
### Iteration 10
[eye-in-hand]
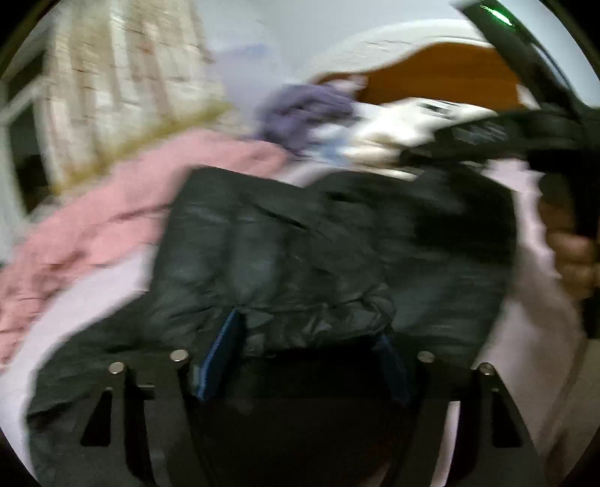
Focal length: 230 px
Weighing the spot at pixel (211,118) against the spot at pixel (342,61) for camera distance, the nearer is the spot at pixel (342,61).
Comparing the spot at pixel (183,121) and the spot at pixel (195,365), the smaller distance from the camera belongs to the spot at pixel (195,365).

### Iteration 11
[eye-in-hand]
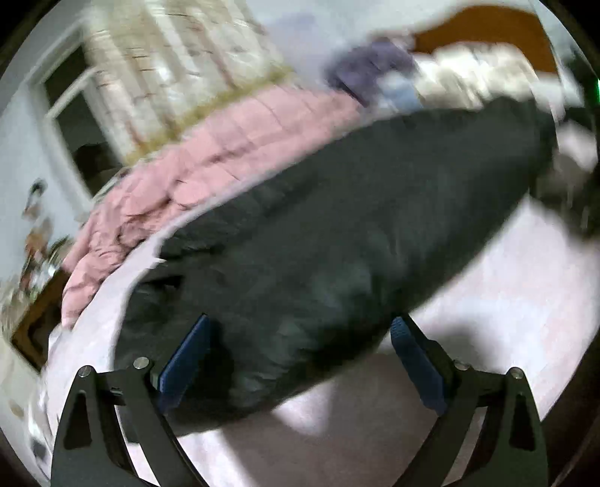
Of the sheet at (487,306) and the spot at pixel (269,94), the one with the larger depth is the spot at pixel (269,94).
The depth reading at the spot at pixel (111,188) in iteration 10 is 19.5 inches.
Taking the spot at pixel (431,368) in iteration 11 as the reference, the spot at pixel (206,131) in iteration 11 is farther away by 22.7 inches.
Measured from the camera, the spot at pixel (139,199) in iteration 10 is 20.4 inches away.
